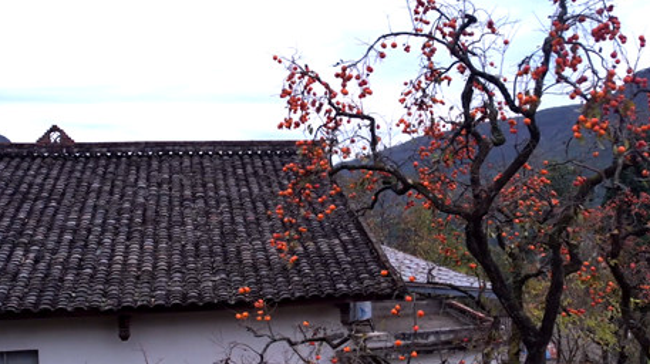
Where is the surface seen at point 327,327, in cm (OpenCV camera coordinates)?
(4, 175, 749)

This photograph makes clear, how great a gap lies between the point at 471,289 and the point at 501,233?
3210 millimetres

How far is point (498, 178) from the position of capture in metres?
5.12

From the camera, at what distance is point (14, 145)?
10.6 metres

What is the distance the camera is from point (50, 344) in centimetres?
720

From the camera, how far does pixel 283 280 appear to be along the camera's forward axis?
734 centimetres

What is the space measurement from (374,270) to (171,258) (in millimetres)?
2527

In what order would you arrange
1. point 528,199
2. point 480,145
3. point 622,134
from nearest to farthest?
1. point 622,134
2. point 480,145
3. point 528,199

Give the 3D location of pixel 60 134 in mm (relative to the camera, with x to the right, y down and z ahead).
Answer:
(-4673, -837, 11204)

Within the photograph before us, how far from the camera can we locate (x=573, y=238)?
5.08 meters

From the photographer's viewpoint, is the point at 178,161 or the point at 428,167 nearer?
the point at 428,167

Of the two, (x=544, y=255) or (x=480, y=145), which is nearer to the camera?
(x=480, y=145)

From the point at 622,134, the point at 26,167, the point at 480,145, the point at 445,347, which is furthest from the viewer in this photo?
the point at 26,167

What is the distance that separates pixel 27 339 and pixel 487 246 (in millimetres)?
5300

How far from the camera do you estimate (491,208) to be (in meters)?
5.69

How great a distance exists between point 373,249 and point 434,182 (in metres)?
1.99

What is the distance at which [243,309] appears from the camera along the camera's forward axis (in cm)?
715

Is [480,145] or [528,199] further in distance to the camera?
[528,199]

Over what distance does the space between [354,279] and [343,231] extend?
1222 mm

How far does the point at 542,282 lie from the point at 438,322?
302 inches

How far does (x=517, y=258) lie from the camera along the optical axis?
17.1ft

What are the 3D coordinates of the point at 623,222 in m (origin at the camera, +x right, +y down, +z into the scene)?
(2.47, 0.34, 5.13)

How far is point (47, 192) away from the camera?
31.0 feet
